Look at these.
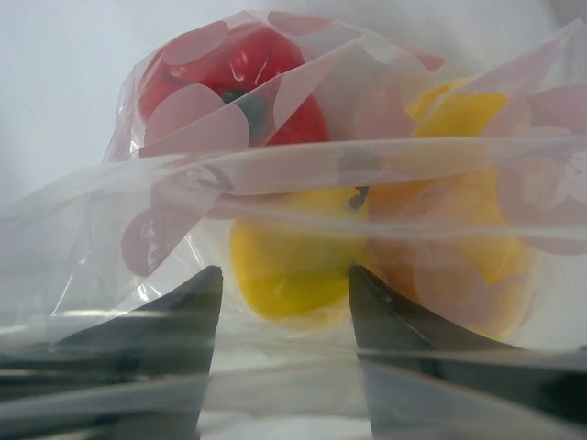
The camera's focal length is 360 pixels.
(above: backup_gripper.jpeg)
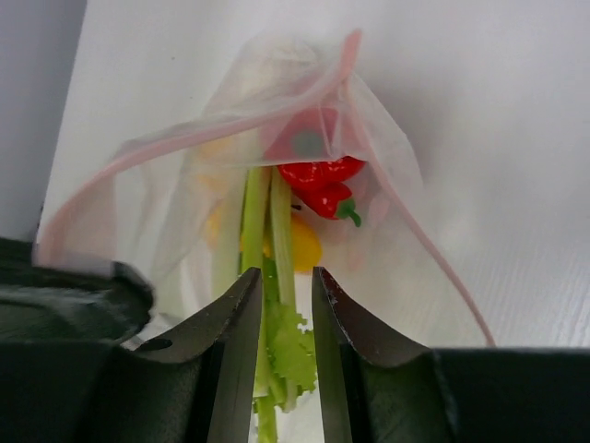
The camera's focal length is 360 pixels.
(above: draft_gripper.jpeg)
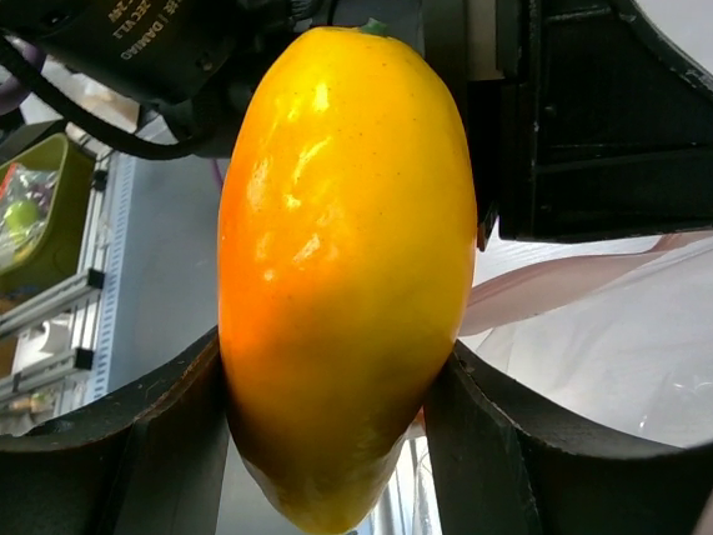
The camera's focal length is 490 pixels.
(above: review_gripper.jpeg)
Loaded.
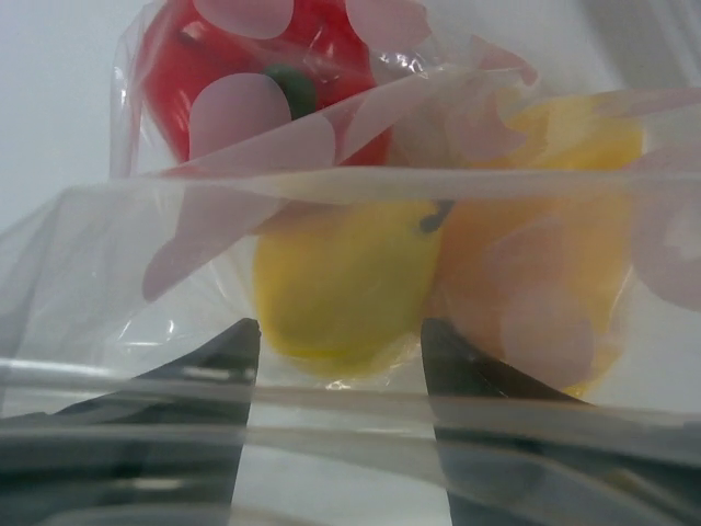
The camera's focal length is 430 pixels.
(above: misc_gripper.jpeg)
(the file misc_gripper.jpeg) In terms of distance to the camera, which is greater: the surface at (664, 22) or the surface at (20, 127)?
the surface at (20, 127)
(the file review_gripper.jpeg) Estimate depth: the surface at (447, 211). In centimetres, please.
~8.9cm
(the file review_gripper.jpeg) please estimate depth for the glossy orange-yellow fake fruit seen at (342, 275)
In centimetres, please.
~8.3cm
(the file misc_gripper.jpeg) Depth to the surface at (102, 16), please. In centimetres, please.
~23.7cm
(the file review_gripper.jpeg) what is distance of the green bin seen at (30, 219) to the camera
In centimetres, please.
~89.4cm
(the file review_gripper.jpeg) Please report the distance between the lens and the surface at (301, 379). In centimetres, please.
~9.4cm
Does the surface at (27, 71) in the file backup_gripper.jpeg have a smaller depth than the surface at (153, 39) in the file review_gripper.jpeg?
no
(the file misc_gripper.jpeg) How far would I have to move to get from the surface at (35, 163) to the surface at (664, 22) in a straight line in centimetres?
~35.6cm
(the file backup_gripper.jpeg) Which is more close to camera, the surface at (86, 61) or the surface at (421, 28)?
the surface at (421, 28)
